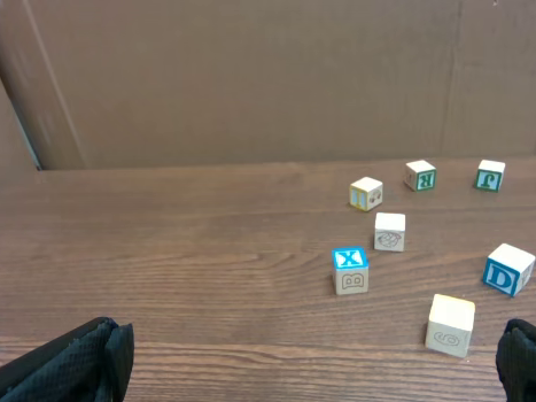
**Image-space vertical direction needed to move the white cube at pixel (389, 222) onto the pale cube at pixel (453, 310): up or down?**
Down

**Would moving the white cube at pixel (389, 222) left or right bring it to the horizontal centre of the image?**
Left

**Is the white cube at pixel (389, 222) slimmer than 0.7 inches? True or false?**
False

**Does the pale cube at pixel (453, 310) need moving right or left to be centred horizontally in the frame?**
Left

